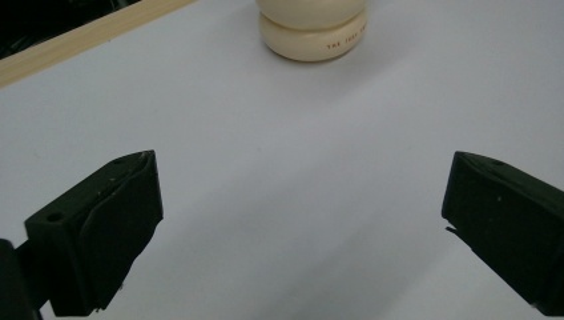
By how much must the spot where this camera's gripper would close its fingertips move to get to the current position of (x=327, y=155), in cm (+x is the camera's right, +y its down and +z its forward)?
(2.4, -0.6, 10.2)

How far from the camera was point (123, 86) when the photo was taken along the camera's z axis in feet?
0.90

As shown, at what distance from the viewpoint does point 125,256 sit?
73mm

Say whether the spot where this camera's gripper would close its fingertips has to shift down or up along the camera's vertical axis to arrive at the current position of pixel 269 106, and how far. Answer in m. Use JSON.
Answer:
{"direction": "up", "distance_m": 0.047}

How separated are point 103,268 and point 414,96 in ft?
0.79

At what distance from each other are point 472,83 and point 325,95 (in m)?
0.12

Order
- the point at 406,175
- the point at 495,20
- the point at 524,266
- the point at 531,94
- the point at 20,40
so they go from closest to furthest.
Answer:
the point at 524,266, the point at 406,175, the point at 531,94, the point at 495,20, the point at 20,40

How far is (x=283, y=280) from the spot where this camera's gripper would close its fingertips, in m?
0.09

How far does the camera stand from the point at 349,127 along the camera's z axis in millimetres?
225

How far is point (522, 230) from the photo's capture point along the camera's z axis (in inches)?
2.62

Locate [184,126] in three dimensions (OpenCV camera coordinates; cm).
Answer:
(-8.1, -2.8, 23.9)

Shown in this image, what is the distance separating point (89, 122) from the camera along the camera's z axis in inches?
9.91

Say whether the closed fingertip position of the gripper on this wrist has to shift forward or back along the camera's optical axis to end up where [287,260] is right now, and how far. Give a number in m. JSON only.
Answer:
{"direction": "forward", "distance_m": 0.064}

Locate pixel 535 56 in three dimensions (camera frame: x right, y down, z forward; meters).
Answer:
(0.222, -0.091, 0.251)

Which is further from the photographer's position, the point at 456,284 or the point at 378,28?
the point at 378,28

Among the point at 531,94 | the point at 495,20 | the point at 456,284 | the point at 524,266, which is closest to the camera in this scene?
the point at 524,266

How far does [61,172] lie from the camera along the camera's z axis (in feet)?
0.74

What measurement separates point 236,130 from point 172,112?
62 millimetres

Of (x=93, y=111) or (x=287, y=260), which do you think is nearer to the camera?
(x=287, y=260)

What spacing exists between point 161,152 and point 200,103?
0.182 ft

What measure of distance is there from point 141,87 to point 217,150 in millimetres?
111

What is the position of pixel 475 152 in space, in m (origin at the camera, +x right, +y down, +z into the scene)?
(0.138, -0.005, 0.205)

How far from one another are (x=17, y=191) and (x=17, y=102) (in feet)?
0.36

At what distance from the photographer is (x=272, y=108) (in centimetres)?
24.2

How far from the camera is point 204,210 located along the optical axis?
197 mm

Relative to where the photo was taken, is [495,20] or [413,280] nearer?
[413,280]

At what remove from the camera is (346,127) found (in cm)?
22.6
